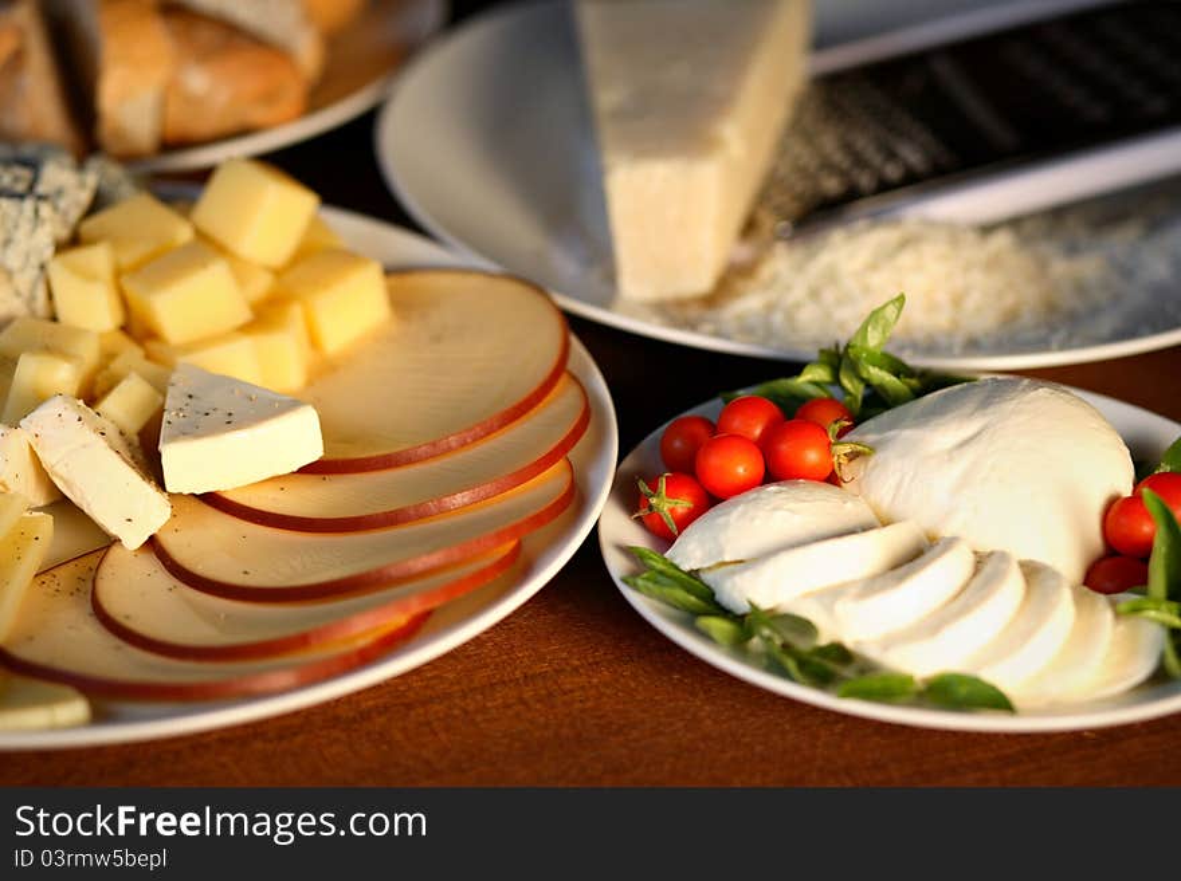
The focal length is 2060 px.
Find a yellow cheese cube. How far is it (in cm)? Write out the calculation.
Location: (187, 294)
Opposite edges: (124, 286), (246, 302)
Span in the image = √((246 - 124)² + (302 - 286)²) = 123 px
Real span ≈ 4.2 cm
Depth = focal length · real span / span in the image = 2060 · 4.2 / 123 = 70.3 cm
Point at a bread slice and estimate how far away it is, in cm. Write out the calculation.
Location: (226, 82)
Opposite edges: (176, 67), (306, 105)
Span in the image = √((306 - 176)² + (105 - 67)²) = 135 px
Real span ≈ 6.1 cm
Depth = focal length · real span / span in the image = 2060 · 6.1 / 135 = 93.1 cm
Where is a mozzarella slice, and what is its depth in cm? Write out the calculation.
Location: (812, 567)
Opposite edges: (715, 594), (922, 538)
Span in the image = √((922 - 715)² + (594 - 538)²) = 214 px
Real span ≈ 6.1 cm
Depth = focal length · real span / span in the image = 2060 · 6.1 / 214 = 58.7 cm
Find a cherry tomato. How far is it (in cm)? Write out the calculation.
Location: (729, 465)
Opposite edges: (694, 467), (765, 464)
Span in the image = √((765 - 694)² + (467 - 464)²) = 71 px
Real span ≈ 2.2 cm
Depth = focal length · real span / span in the image = 2060 · 2.2 / 71 = 63.8 cm
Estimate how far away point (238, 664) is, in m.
0.586
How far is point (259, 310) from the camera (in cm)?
72.8
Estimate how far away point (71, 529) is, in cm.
65.4
